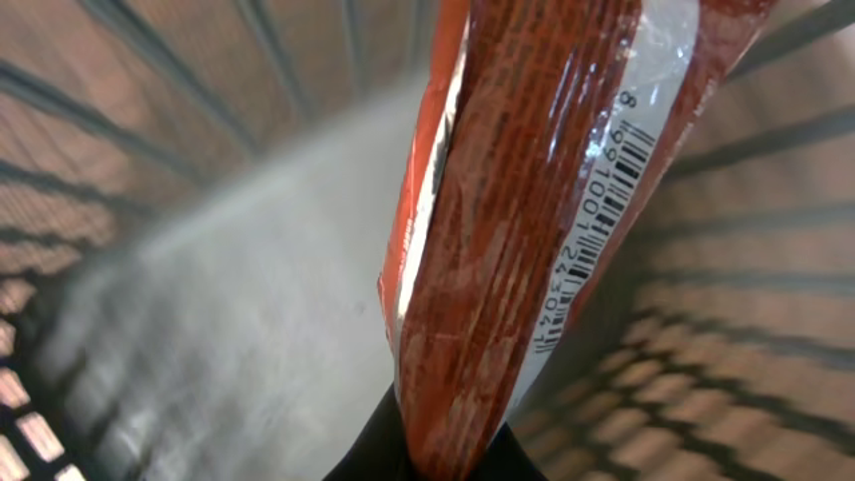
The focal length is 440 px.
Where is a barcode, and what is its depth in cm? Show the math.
Location: (621, 162)
Endpoints: (535, 353), (637, 127)
Size in pixels = √((637 - 535)² + (353 - 127)²) = 248 px
Actual size ≈ 3.6 cm
Depth = focal length × actual size / size in pixels = 440 × 3.6 / 248 = 6.4 cm
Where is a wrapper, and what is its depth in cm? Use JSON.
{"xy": [575, 82], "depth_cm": 5.8}
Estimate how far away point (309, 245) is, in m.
0.283
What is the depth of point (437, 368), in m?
0.062
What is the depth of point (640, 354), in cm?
26.5
